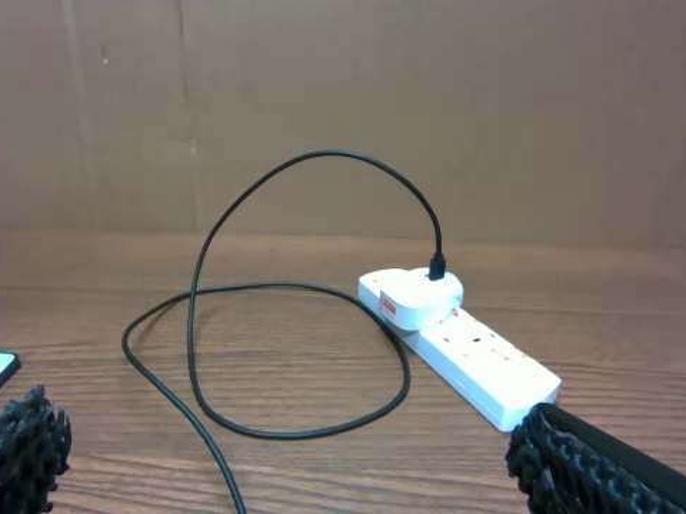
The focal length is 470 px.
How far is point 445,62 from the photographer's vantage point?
0.544 meters

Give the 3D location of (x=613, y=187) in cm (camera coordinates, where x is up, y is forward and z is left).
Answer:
(8.7, 61.3, -33.9)

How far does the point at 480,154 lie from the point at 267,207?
28.0 centimetres

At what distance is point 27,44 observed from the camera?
524mm

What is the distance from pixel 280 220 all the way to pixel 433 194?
20.5cm

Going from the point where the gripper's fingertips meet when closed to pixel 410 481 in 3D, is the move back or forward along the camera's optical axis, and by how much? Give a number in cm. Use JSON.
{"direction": "forward", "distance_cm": 20.5}

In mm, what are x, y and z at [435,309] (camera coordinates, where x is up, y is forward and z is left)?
(-44, 400, -77)

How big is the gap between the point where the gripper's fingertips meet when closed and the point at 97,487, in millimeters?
258

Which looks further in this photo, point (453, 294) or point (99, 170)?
point (99, 170)

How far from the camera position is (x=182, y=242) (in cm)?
60.0

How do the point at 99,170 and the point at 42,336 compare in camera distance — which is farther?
the point at 99,170

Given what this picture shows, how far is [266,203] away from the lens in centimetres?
61.7

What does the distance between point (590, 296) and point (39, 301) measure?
0.586m

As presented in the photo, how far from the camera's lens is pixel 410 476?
0.303 metres

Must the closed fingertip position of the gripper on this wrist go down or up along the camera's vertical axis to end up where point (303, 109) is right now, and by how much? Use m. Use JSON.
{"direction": "up", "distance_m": 0.216}

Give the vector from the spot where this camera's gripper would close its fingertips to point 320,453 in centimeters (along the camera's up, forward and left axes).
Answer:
(-9.9, 22.0, 0.7)

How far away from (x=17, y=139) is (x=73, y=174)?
8.2 centimetres

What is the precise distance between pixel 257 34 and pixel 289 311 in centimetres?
32.2

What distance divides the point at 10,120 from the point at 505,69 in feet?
2.033

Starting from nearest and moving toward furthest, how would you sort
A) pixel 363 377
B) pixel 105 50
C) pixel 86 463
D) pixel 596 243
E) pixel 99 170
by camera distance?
pixel 86 463
pixel 363 377
pixel 105 50
pixel 99 170
pixel 596 243

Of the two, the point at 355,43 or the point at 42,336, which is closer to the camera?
the point at 42,336

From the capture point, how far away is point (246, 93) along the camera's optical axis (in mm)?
555

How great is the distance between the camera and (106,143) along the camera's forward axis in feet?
1.893

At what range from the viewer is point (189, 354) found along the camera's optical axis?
387 millimetres

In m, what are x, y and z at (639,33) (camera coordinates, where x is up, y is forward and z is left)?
(0.246, 0.535, -0.324)

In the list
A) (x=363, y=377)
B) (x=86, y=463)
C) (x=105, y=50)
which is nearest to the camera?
(x=86, y=463)

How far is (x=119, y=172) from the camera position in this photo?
593mm
